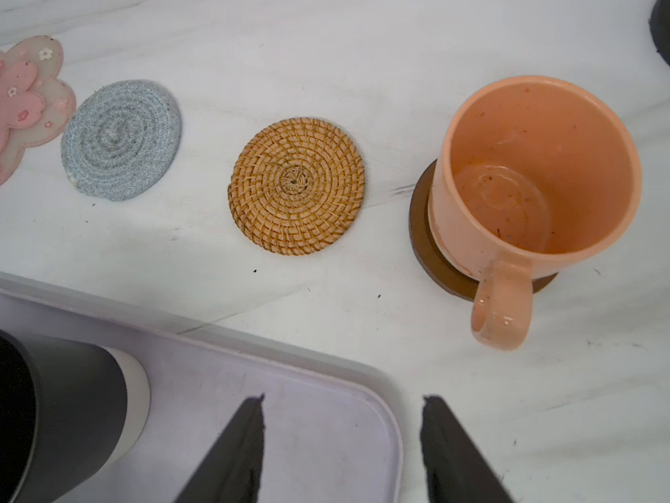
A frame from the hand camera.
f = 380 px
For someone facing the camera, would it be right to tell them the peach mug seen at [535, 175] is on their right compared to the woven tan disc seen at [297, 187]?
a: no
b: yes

a: no

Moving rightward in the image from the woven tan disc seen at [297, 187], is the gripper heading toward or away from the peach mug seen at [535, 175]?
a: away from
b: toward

b: toward

